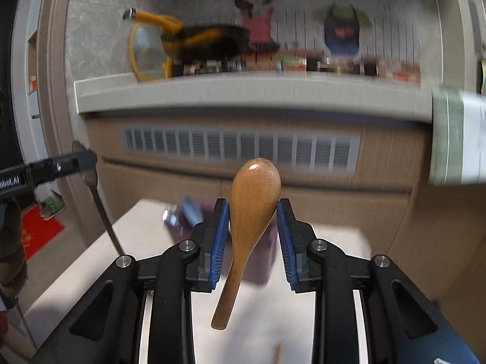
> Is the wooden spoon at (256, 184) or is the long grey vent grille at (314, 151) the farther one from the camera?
long grey vent grille
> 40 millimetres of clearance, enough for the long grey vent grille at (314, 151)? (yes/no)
No
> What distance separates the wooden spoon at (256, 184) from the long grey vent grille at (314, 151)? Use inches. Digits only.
11.8
